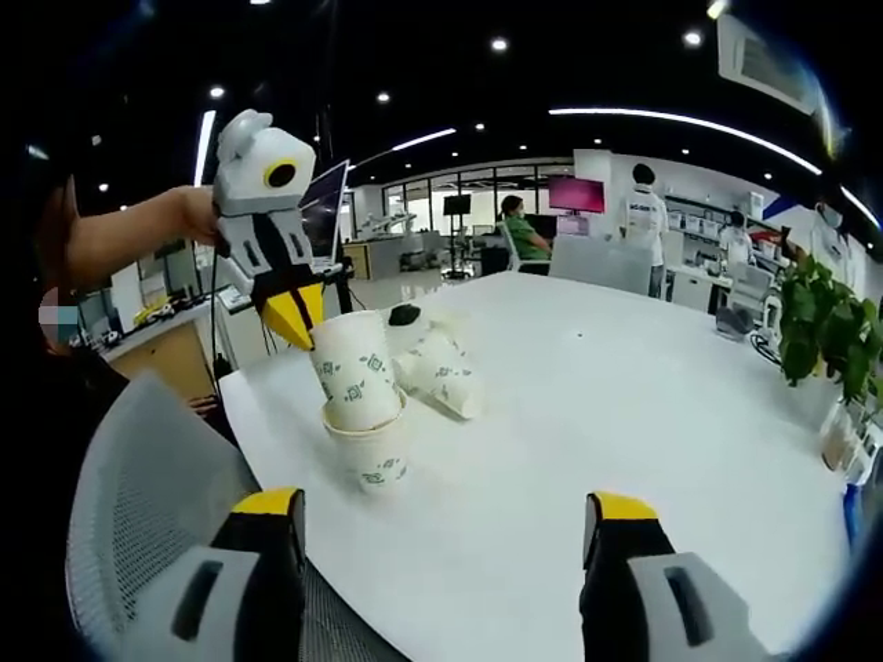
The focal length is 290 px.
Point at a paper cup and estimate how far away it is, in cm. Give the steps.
Location: (356, 370)
Endpoints: (341, 314), (368, 430)
Size in the image = sqrt((368 - 341)^2 + (430 - 314)^2) = 119 px
Real size: about 8.8 cm
Depth = focal length * real size / size in the image = 290 * 8.8 / 119 = 21.4 cm
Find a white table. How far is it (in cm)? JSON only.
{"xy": [621, 414], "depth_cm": 32.9}
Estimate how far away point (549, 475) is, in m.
0.258
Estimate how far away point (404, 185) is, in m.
5.034
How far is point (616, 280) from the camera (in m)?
0.957
